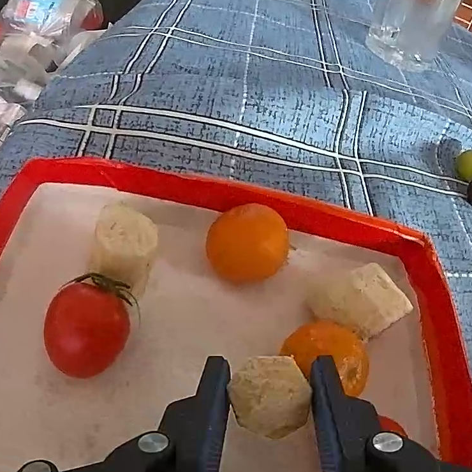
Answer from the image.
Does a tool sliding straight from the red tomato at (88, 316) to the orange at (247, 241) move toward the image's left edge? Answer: No
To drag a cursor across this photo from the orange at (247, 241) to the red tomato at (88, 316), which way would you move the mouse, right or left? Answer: Left
